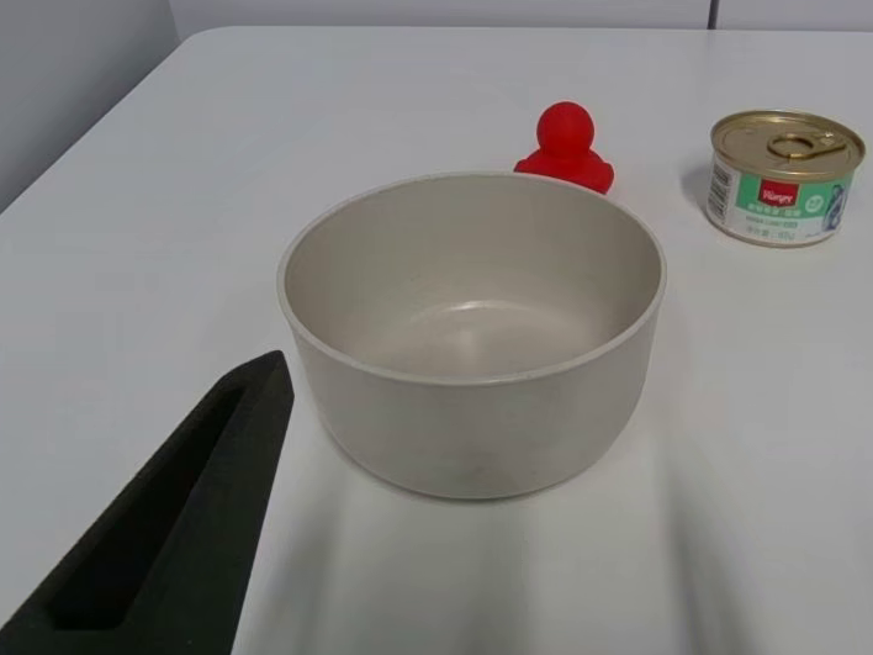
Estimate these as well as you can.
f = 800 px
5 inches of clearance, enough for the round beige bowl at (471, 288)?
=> yes
